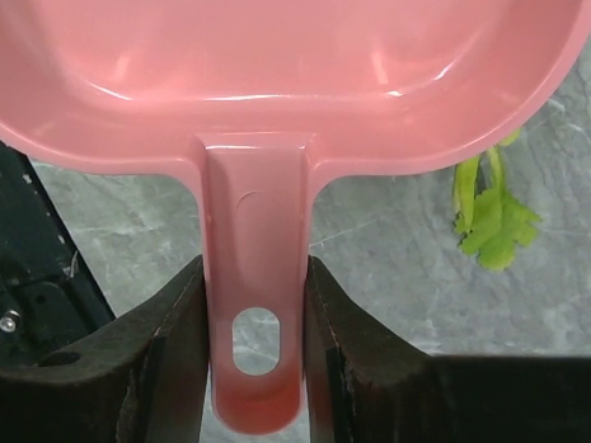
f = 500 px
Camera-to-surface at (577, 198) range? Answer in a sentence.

The camera sees the surface at (577, 198) at a depth of 11 inches.

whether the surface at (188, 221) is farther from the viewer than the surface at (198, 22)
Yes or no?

Yes.

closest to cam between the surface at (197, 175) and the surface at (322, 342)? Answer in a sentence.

In the depth comparison of the surface at (197, 175) and the surface at (322, 342), the closer one is the surface at (322, 342).

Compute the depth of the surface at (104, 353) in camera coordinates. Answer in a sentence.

The distance from the camera to the surface at (104, 353) is 3 inches.

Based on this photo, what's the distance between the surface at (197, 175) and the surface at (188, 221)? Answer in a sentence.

A straight line from the surface at (197, 175) to the surface at (188, 221) would be 6 inches long.

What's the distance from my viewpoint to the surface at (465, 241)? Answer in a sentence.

From where the picture was taken, the surface at (465, 241) is about 11 inches away.

